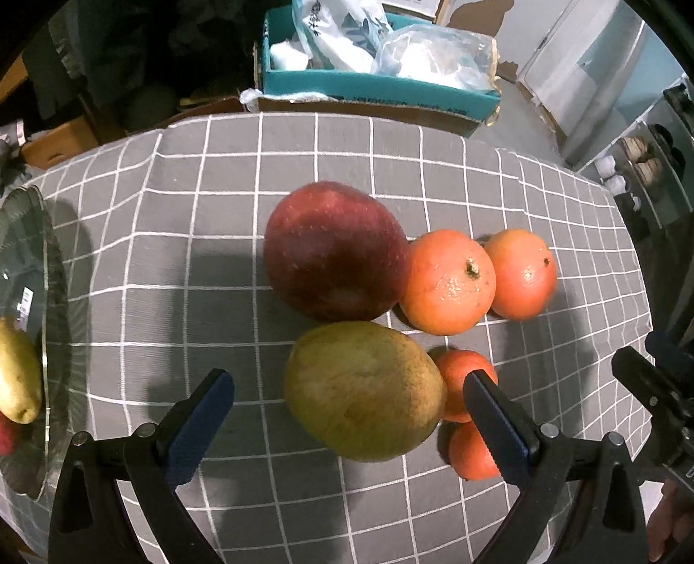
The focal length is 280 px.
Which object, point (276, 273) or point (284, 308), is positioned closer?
point (276, 273)

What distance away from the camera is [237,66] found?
0.516 m

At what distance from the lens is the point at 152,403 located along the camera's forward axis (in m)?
0.112

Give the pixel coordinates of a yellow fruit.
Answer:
(11,370)

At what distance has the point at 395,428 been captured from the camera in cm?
9.1

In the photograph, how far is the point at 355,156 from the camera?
0.189m

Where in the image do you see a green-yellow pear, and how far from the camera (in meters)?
(364, 390), 0.093 meters

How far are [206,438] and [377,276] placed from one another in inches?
3.68

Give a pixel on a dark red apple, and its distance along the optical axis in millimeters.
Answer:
[333, 250], 109 millimeters

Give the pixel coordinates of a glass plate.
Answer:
(36, 274)

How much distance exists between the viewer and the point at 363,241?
112 mm

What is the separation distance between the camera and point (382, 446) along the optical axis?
91 mm

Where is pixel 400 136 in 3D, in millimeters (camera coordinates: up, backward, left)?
(113, -191, -41)

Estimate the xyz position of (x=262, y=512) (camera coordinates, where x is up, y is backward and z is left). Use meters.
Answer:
(-0.131, -0.112, 0.049)

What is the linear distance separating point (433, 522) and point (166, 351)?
0.660 feet

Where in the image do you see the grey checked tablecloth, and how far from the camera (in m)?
[168, 265], 0.138 m

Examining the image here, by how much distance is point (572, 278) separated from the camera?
0.225m

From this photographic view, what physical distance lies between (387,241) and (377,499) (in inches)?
6.02

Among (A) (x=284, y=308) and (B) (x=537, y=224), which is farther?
(B) (x=537, y=224)

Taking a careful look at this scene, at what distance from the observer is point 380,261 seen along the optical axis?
11.6cm

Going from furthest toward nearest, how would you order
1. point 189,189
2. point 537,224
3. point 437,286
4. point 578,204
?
point 578,204 > point 537,224 > point 189,189 > point 437,286

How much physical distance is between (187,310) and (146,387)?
0.050m
